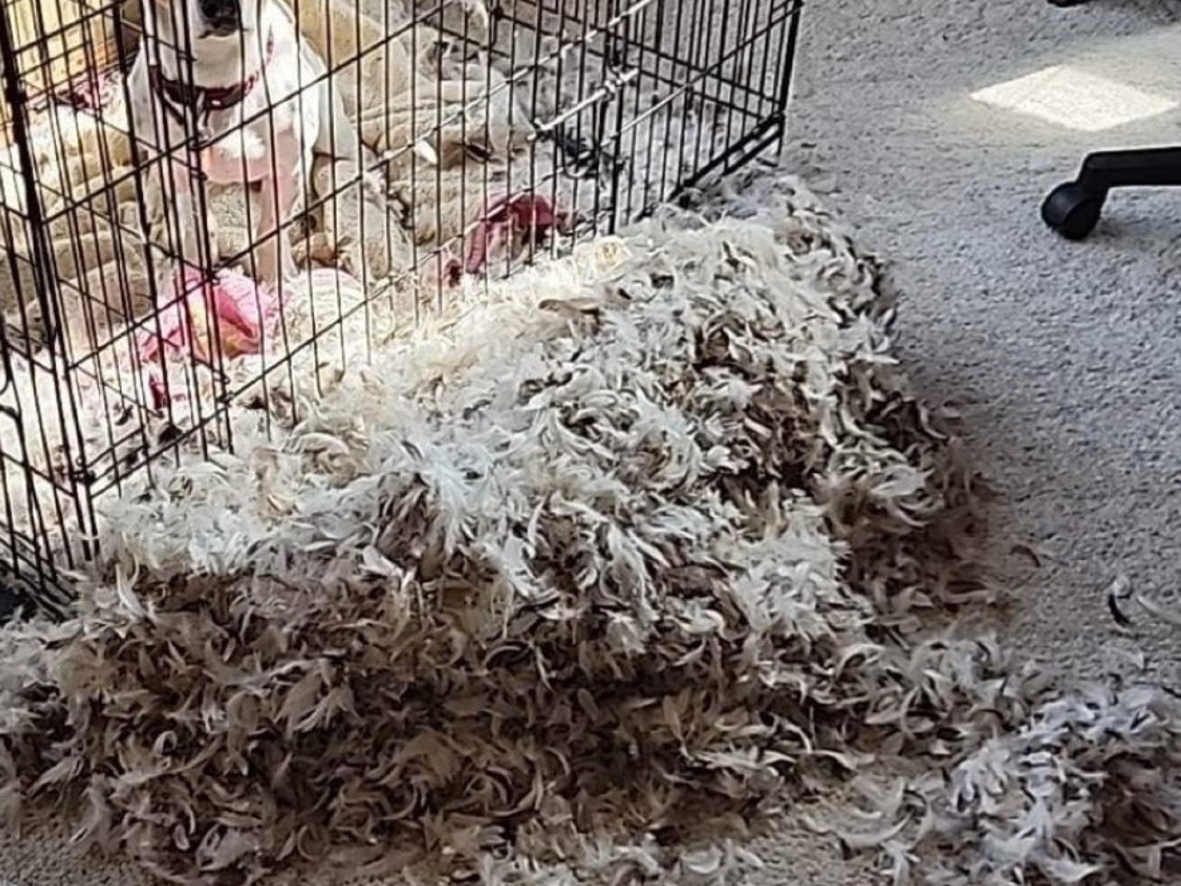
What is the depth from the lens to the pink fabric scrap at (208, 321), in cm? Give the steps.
Edge pixels: (138, 343), (276, 298)
Physical size parallel to the image plane ≈ 14.4 cm
Size in the image = √((276 - 138)² + (343 - 298)²) = 145 px
Focal length ≈ 2030 px
Distance = focal length · physical size / size in the image = 2030 · 14.4 / 145 = 201.6 cm
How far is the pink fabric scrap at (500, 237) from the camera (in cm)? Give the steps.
Edge pixels: (446, 270), (571, 220)
Physical size parallel to the image plane ≈ 14.4 cm
Size in the image = √((571 - 446)² + (270 - 220)²) = 135 px
Distance = focal length · physical size / size in the image = 2030 · 14.4 / 135 = 216.5 cm
